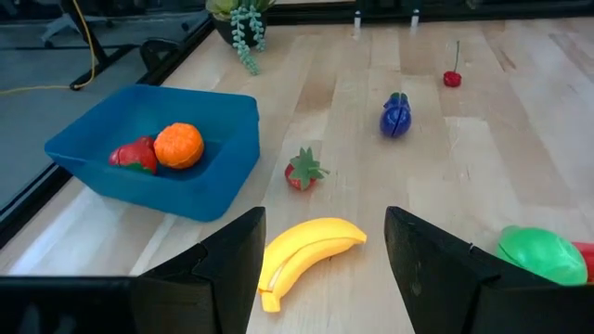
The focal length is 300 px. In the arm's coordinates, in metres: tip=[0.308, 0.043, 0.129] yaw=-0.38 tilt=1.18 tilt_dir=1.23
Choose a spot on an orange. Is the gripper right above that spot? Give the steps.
Orange: pixel (178, 143)
Spot straight below the gripper: below the picture
Error right in the picture ≈ -0.147 m
Error up in the picture ≈ 0.185 m
Picture right, in the arm's axes = (cos(yaw), sin(yaw)) = (cos(-0.38), sin(-0.38)) = (0.929, -0.371)
Picture up, in the arm's axes = (-sin(yaw), cos(yaw)) = (0.371, 0.929)
Move = error right × picture right + error up × picture up = -0.147 × (0.929, -0.371) + 0.185 × (0.371, 0.929) = (-0.068, 0.226) m
New position = tip + move = (0.308, 0.043) + (-0.068, 0.226) = (0.240, 0.269) m
Length of the move = √((-0.068)² + 0.226²) = 0.236 m
Lined up (within 0.02 m)? 0.236 ≥ 0.02, so no
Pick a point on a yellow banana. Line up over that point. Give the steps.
Yellow banana: pixel (322, 237)
Spot straight below the gripper: below the picture
Error right in the picture ≈ -0.003 m
Error up in the picture ≈ 0.066 m
Picture right, in the arm's axes = (cos(yaw), sin(yaw)) = (cos(-0.38), sin(-0.38)) = (0.929, -0.371)
Picture up, in the arm's axes = (-sin(yaw), cos(yaw)) = (0.371, 0.929)
Move = error right × picture right + error up × picture up = -0.003 × (0.929, -0.371) + 0.066 × (0.371, 0.929) = (0.022, 0.062) m
New position = tip + move = (0.308, 0.043) + (0.022, 0.062) = (0.330, 0.105) m
Length of the move = √(0.022² + 0.062²) = 0.066 m
Lined up before the move (within 0.02 m)? 0.066 ≥ 0.02, so no
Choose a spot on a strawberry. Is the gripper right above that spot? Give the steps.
Strawberry: pixel (303, 172)
Spot straight below the gripper: below the picture
Error right in the picture ≈ -0.016 m
Error up in the picture ≈ 0.143 m
Picture right, in the arm's axes = (cos(yaw), sin(yaw)) = (cos(-0.38), sin(-0.38)) = (0.929, -0.371)
Picture up, in the arm's axes = (-sin(yaw), cos(yaw)) = (0.371, 0.929)
Move = error right × picture right + error up × picture up = -0.016 × (0.929, -0.371) + 0.143 × (0.371, 0.929) = (0.038, 0.139) m
New position = tip + move = (0.308, 0.043) + (0.038, 0.139) = (0.346, 0.182) m
Length of the move = √(0.038² + 0.139²) = 0.144 m
Lined up (within 0.02 m)? 0.144 ≥ 0.02, so no
